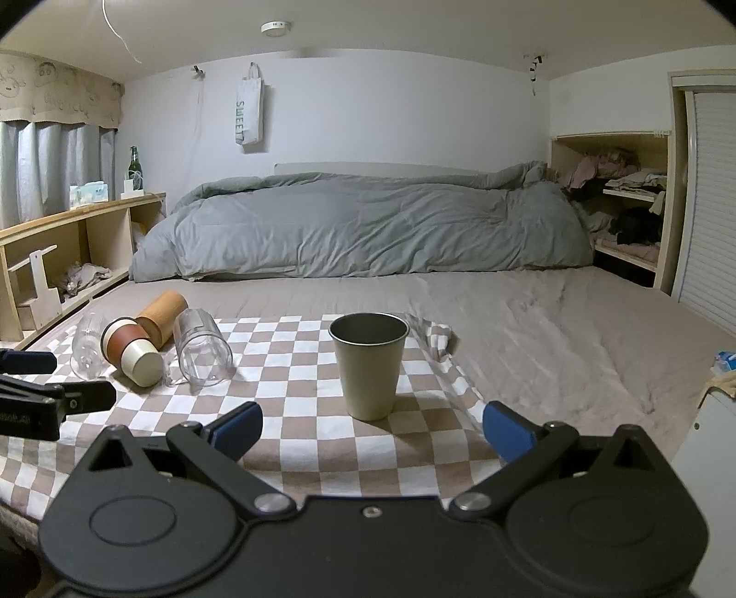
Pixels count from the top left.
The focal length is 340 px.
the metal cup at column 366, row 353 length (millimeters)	116
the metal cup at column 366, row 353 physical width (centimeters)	7
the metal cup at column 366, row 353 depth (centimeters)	32
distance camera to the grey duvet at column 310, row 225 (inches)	46
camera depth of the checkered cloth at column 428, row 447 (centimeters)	34
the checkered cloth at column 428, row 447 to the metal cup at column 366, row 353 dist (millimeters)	120
